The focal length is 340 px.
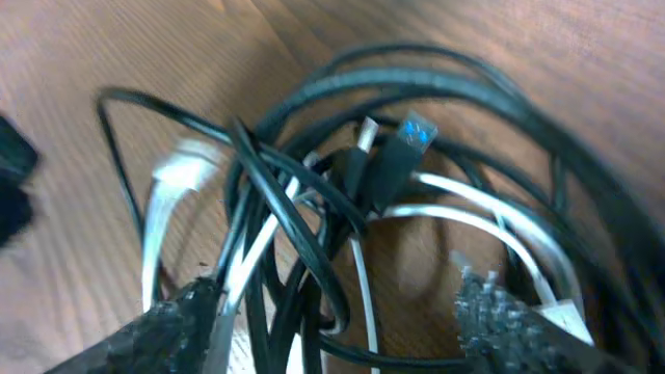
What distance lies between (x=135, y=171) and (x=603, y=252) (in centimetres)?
22.2

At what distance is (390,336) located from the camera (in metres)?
0.128

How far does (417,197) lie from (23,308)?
0.662 feet

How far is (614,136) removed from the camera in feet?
0.457

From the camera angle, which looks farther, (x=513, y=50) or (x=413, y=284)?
(x=513, y=50)

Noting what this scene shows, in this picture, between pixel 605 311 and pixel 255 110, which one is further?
pixel 255 110

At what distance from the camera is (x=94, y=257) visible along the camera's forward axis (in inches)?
6.77

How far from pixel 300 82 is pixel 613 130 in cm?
14.8

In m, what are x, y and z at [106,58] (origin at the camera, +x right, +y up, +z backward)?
(-0.157, 0.089, -0.235)

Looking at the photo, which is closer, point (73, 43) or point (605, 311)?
point (605, 311)

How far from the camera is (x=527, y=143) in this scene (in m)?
0.146

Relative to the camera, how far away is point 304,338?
0.353ft

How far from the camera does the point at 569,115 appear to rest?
0.147 metres

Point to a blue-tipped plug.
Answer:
[417, 132]

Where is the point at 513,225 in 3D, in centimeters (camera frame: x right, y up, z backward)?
(7.1, -1.6, -12.9)

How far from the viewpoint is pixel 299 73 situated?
0.626 feet

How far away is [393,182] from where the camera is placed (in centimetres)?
11.7

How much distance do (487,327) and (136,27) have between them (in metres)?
0.284
